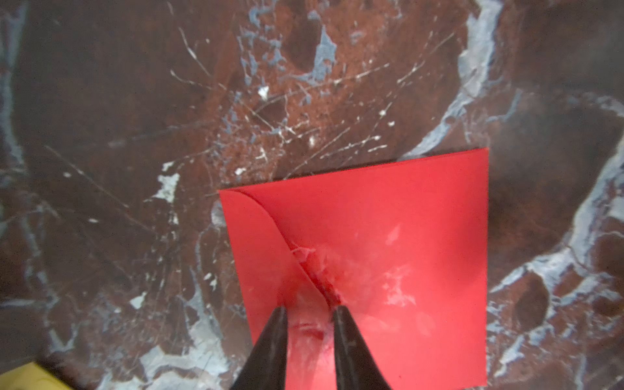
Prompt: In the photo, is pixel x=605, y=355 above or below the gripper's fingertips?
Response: Pixel x=605, y=355 appears below the gripper's fingertips in the photo.

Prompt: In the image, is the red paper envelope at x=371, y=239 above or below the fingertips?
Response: In the image, the red paper envelope at x=371, y=239 is above the fingertips.

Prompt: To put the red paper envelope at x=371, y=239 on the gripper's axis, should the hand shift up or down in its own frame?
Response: Go up.

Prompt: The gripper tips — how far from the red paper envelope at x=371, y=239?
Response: The gap is 1.6 inches.

